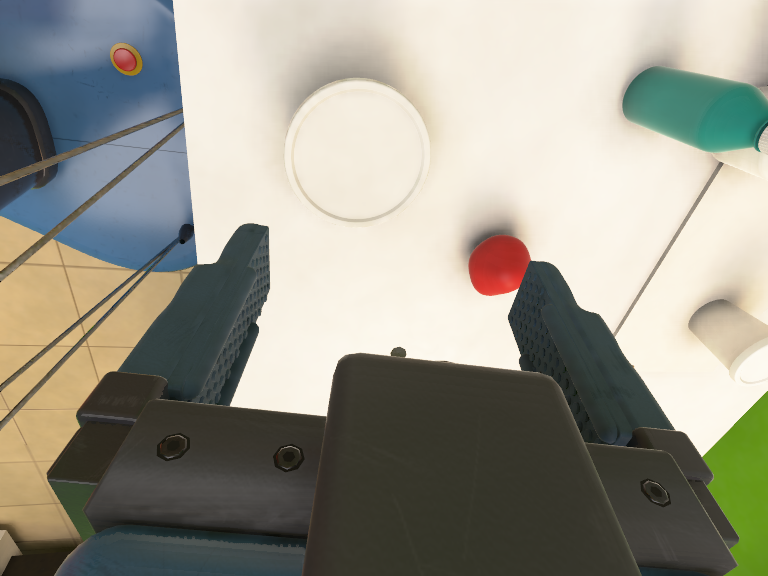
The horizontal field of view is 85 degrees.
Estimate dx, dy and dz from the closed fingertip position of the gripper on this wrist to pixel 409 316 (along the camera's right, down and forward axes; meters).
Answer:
(0.024, 0.037, 0.304)

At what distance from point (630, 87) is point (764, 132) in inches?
4.70

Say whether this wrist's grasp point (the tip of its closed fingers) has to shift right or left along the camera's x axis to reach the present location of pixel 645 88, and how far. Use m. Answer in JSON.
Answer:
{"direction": "right", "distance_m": 0.204}

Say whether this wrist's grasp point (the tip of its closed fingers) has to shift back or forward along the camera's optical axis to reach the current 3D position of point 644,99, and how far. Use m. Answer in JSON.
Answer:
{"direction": "forward", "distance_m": 0.173}

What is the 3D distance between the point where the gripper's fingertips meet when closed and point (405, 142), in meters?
0.166

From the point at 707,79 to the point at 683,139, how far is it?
0.041 m

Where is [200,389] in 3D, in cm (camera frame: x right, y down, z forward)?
(-4.0, 2.2, 9.0)

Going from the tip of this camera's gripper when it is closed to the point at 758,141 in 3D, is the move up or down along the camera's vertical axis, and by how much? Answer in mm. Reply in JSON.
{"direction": "up", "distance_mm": 87}

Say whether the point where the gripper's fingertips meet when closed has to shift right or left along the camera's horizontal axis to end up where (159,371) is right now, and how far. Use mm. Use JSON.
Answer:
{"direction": "left", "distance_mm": 52}

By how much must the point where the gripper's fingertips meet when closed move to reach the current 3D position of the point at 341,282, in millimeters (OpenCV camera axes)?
(-48, 0, 264)

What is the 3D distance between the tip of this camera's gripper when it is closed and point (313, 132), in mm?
165

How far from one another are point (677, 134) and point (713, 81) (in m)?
0.037

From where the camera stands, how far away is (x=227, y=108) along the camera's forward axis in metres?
0.315

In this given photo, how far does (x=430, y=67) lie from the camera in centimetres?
32.0

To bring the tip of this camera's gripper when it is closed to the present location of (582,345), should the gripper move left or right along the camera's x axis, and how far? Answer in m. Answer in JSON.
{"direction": "right", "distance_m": 0.051}

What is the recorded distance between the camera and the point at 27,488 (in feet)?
5.465

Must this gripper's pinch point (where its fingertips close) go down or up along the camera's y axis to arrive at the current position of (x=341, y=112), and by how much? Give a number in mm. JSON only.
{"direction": "up", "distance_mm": 111}

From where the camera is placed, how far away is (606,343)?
0.384ft

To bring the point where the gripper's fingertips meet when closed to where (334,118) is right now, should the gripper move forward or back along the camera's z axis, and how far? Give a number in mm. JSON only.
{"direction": "forward", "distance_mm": 118}

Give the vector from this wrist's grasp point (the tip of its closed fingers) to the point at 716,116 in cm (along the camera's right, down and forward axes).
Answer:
(21.7, -10.9, 11.9)
